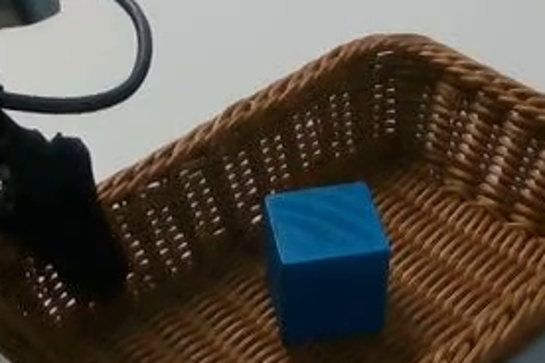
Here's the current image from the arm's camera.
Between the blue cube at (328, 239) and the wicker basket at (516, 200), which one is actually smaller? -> The blue cube.
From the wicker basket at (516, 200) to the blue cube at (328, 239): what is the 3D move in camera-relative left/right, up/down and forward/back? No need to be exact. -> Left: 11 centimeters, down: 3 centimeters, back: 8 centimeters.
